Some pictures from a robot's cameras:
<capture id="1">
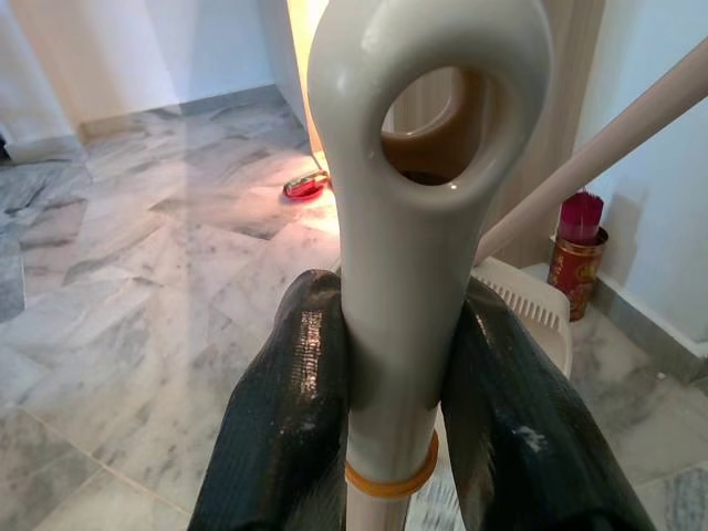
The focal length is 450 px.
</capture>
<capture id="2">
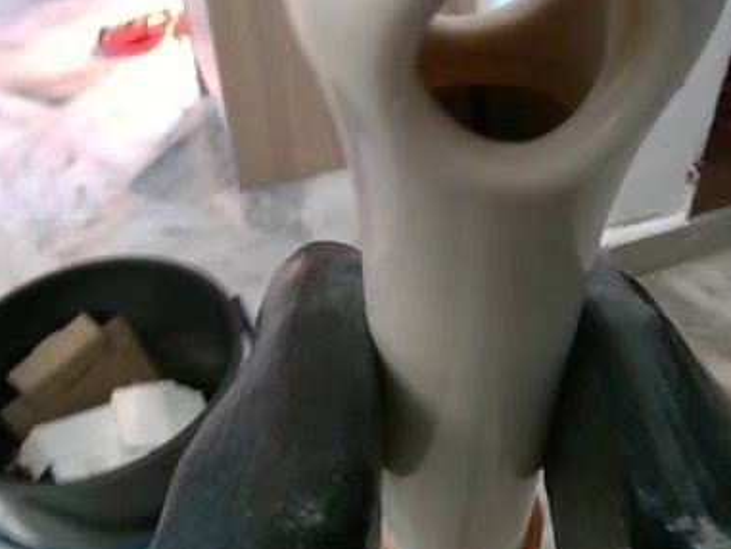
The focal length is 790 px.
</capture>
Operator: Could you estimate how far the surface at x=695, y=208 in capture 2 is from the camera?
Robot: 43.5 in
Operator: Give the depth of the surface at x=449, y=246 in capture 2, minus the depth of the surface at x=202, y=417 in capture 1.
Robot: -35.6 in
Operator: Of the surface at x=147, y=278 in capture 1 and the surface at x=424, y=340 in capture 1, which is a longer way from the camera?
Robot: The surface at x=147, y=278 in capture 1
